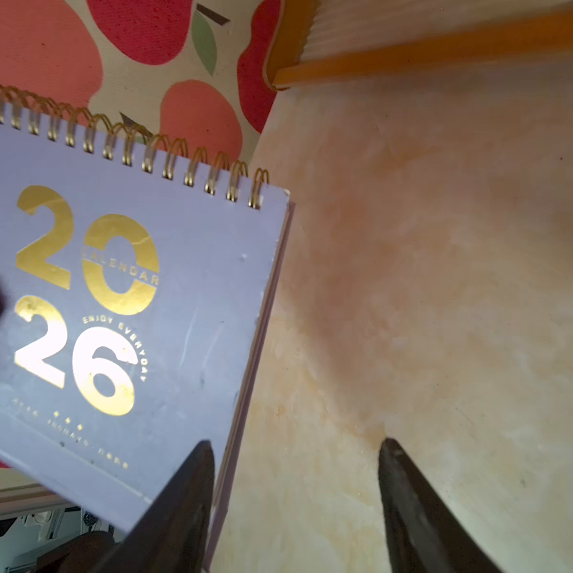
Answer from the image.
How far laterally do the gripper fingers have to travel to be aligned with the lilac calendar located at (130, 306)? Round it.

3 inches to the left

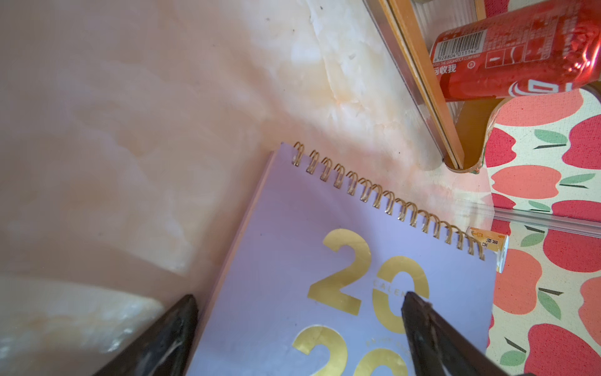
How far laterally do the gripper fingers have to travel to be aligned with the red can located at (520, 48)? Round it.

7 inches to the right

